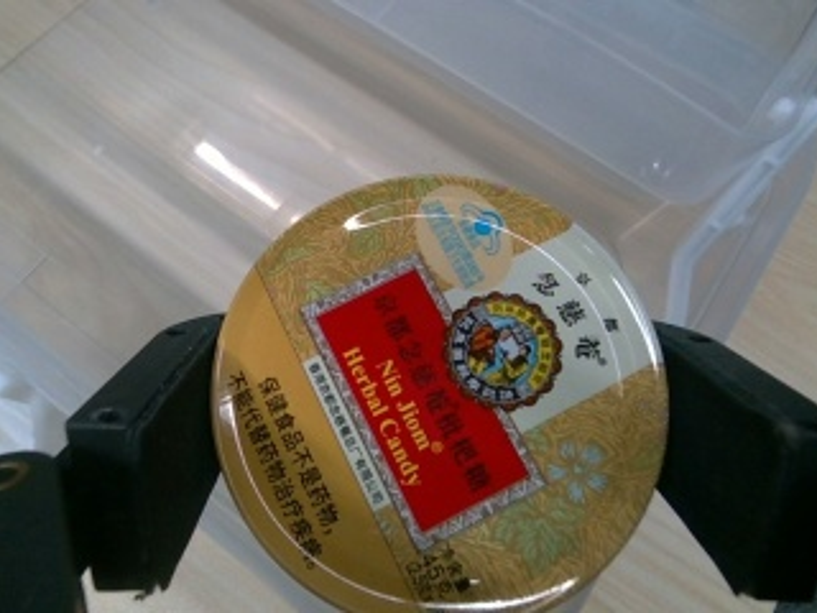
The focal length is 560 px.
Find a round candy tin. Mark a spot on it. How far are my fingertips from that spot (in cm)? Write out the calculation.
Where the fingertips would meet: at (415, 338), depth ~ 11.2 cm
Round candy tin: at (442, 379), depth ~ 7.8 cm
Forward = object depth - fingertip depth = 7.8 - 11.2 = -3.4 cm
Right of the fingertips ~ 0.1 cm
Down from the fingertips ~ 0.4 cm
Straight-line distance = sqrt(forward**2 + right**2 + down**2) = sqrt((-3.4)**2 + 0.1**2 + 0.4**2) = 3.4 cm
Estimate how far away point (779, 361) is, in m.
0.237
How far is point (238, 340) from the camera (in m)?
0.081
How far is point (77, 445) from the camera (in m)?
0.063
